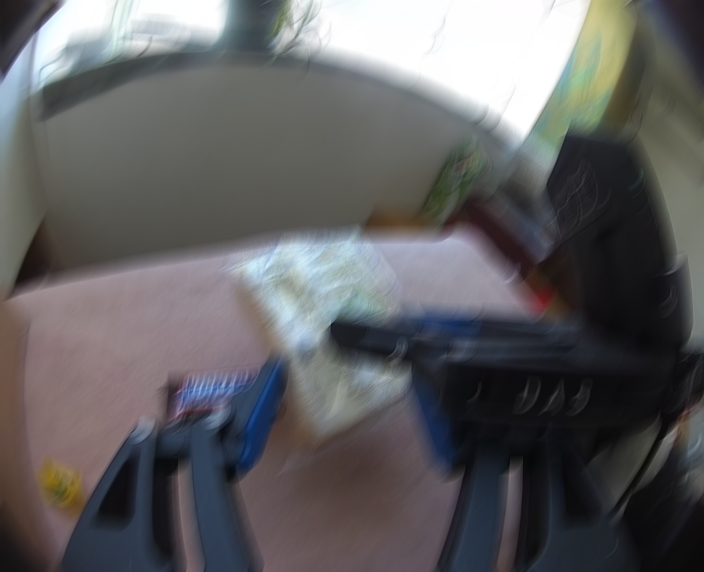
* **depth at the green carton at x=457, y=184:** 78.8cm
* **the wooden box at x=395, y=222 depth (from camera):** 86.2cm
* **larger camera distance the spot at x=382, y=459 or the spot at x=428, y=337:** the spot at x=382, y=459
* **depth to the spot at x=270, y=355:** 12.0cm
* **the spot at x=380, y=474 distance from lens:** 15.0cm
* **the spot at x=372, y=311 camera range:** 14.2cm
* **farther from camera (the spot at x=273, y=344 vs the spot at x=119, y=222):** the spot at x=119, y=222
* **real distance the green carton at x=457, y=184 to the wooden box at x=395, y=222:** 25.1cm
